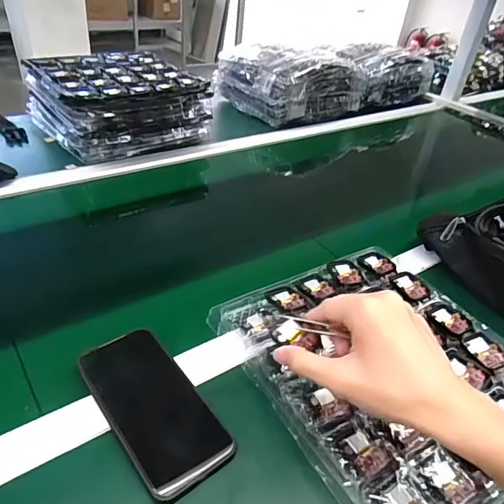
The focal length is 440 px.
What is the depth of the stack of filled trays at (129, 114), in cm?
87.6
